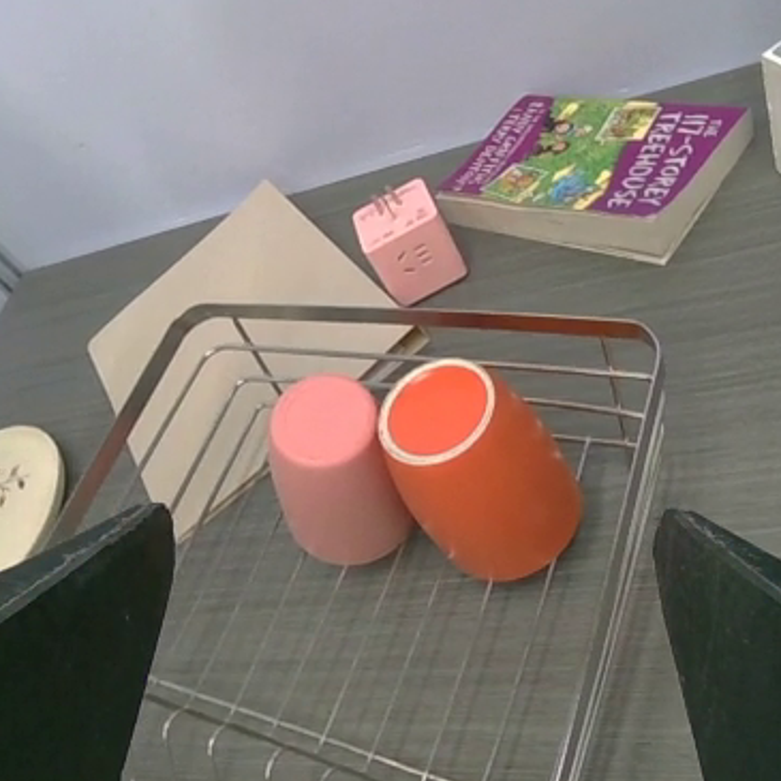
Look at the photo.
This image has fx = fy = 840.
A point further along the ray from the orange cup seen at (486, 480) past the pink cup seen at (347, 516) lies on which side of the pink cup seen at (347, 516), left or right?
Left
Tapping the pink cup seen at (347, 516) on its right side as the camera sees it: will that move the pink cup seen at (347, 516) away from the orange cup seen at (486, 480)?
Yes
